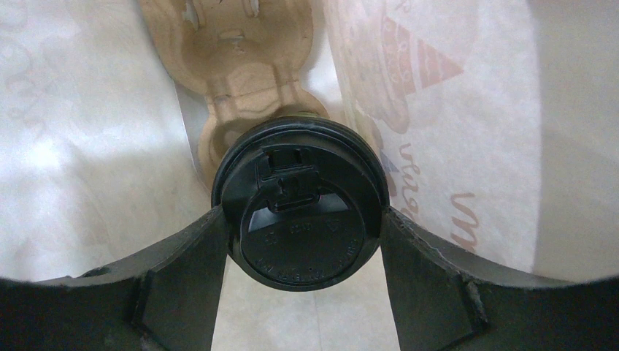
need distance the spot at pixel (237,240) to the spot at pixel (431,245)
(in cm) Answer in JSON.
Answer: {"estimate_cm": 8.5}
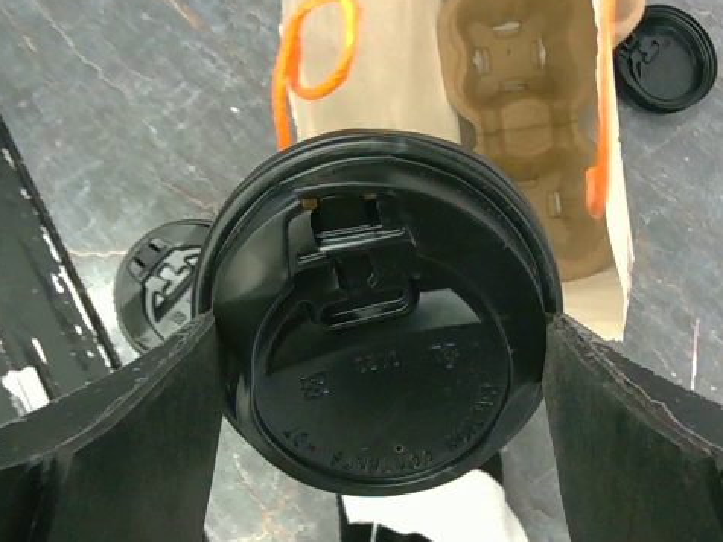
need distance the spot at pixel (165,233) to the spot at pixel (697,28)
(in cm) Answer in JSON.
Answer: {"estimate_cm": 46.8}
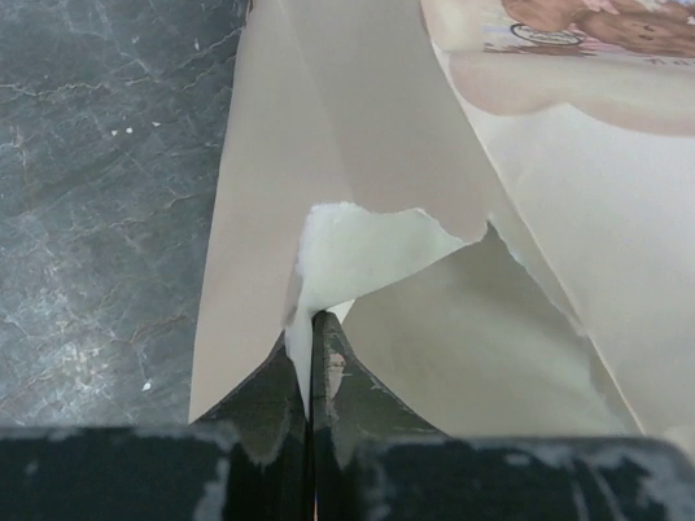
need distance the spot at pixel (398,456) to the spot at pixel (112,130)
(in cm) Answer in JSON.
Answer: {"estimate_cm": 28.0}
